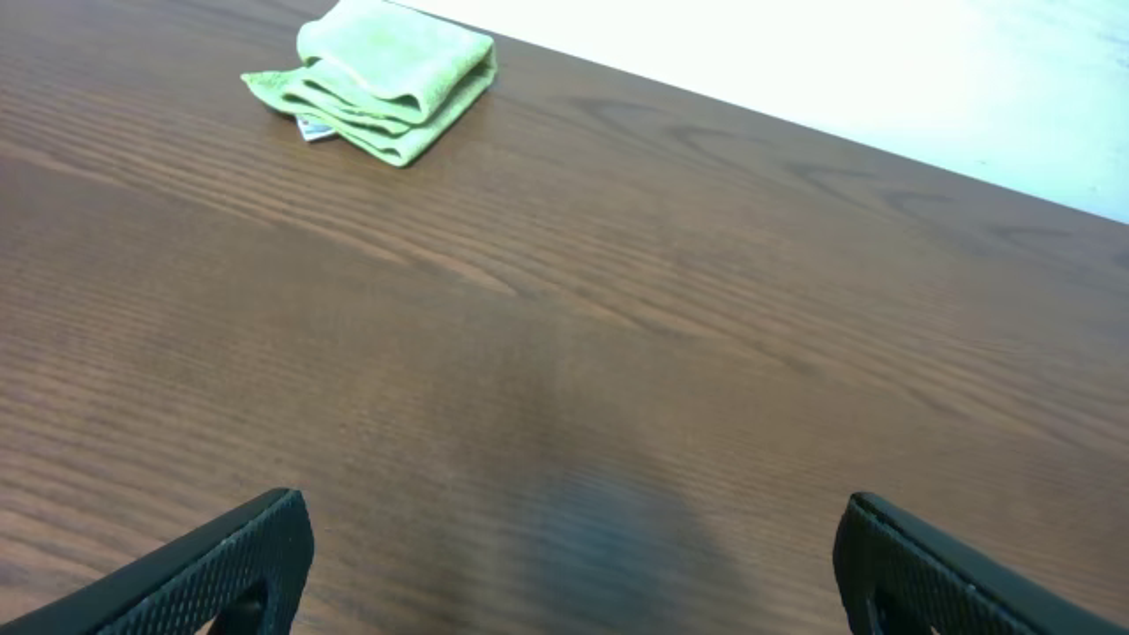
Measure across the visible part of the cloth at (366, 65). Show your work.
Physical span ≈ 12.3 cm
Edges: (299, 34), (463, 111)
Span in pixels = √((463 − 299)² + (111 − 34)²) = 181 px
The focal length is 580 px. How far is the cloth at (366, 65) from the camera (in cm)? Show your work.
Distance from the camera = focal length × physical span / span in pixels = 580 × 12.3 / 181 = 39.4 cm
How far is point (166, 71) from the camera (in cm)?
39.0
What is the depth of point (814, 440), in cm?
29.6
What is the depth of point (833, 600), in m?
0.239
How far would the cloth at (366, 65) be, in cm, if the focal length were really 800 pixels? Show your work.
Distance from the camera = focal length × physical span / span in pixels = 800 × 12.3 / 181 = 54.4 cm
